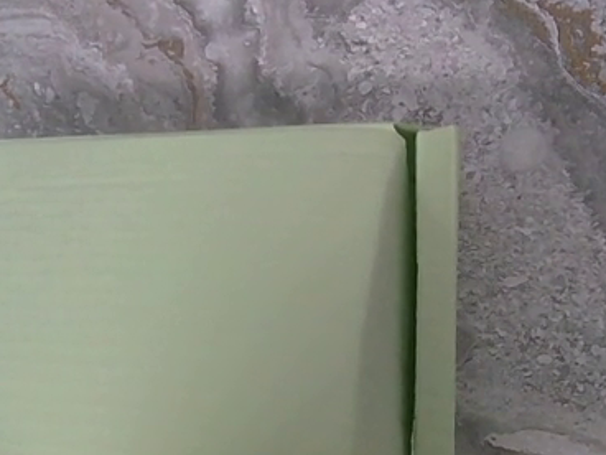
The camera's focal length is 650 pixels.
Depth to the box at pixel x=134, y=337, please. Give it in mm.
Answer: 126 mm
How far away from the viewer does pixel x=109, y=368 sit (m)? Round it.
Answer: 0.12 m
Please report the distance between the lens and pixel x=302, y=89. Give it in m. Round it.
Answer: 0.19 m
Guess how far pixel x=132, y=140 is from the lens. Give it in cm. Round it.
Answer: 15 cm
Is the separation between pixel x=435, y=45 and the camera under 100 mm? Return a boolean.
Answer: False
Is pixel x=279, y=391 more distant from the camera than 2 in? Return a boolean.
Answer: True
